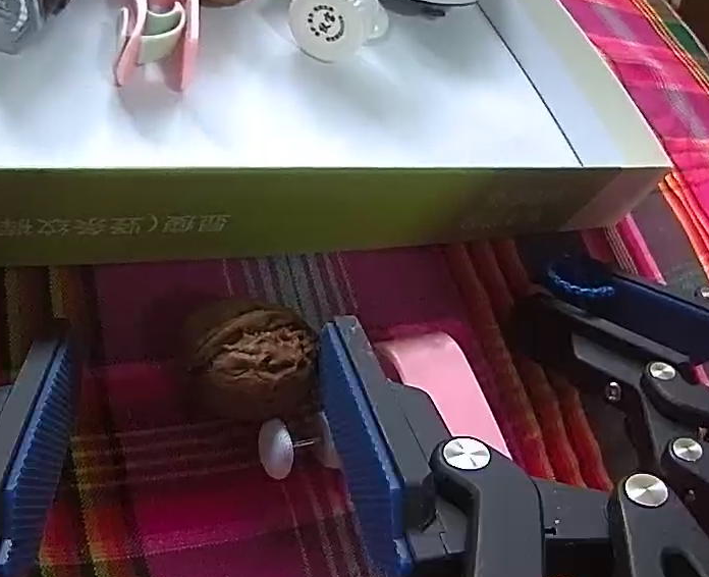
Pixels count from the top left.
Along the viewing direction, how far away is point (328, 510) in centimeters?
Answer:
About 13.4 cm from the camera.
Work out how far point (665, 262) is from point (333, 126). Measure in centimeters.
Answer:
The distance is about 15.1 cm.
Point (583, 318) or point (333, 126), farther from camera?
Answer:
Point (333, 126), it's more distant.
How much distance lies between point (328, 510) and point (548, 110), point to point in centimeters?
Answer:
roughly 18.5 cm
Point (496, 130) from point (546, 277), distance in centimeters?
Answer:
They're about 7.2 cm apart.
Tell me by how much point (496, 130) is farther from the camera than point (546, 277). Measure in centimeters.
Answer:
Roughly 4.8 cm farther from the camera.
